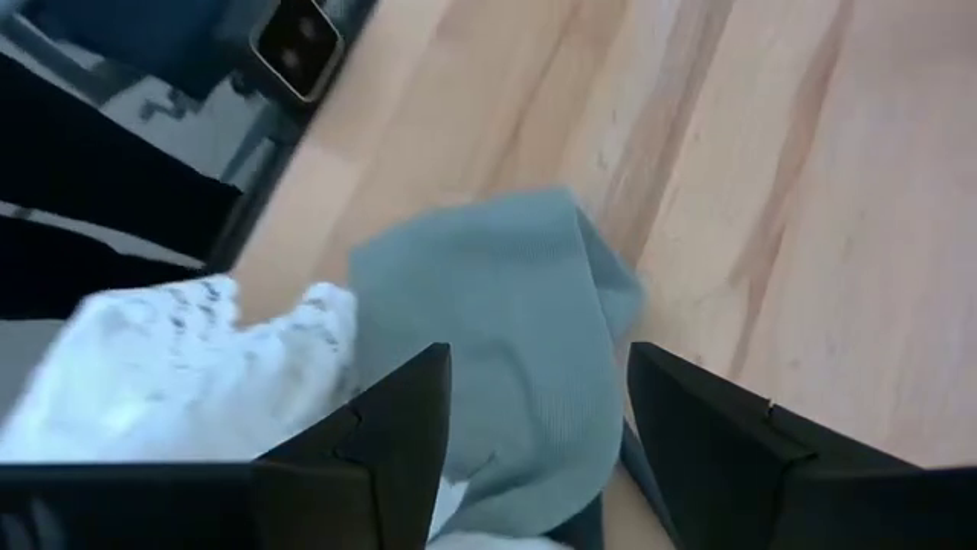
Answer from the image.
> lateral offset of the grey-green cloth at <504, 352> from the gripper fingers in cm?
0.6 left
